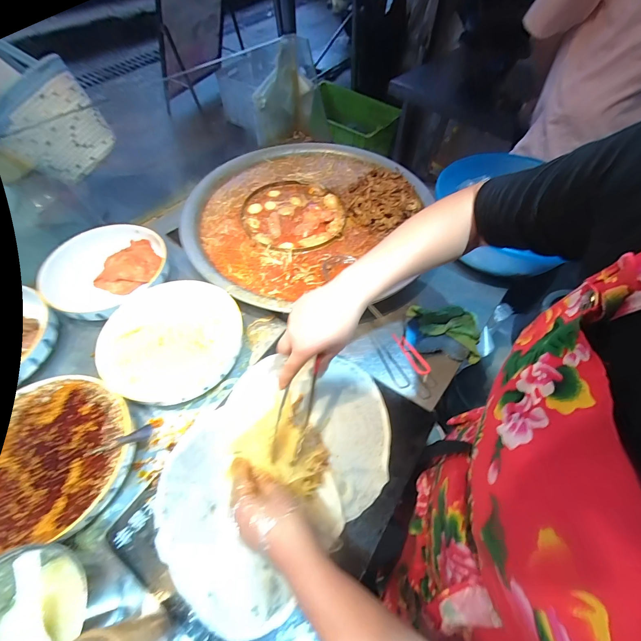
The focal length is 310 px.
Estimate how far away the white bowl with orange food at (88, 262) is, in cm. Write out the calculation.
Edge pixels: (49, 306), (159, 235)
Physical size ≈ 26.9 cm
Size in pixels = √((159 − 49)² + (306 − 235)²) = 131 px
Distance = focal length × physical size / size in pixels = 310 × 26.9 / 131 = 63.7 cm
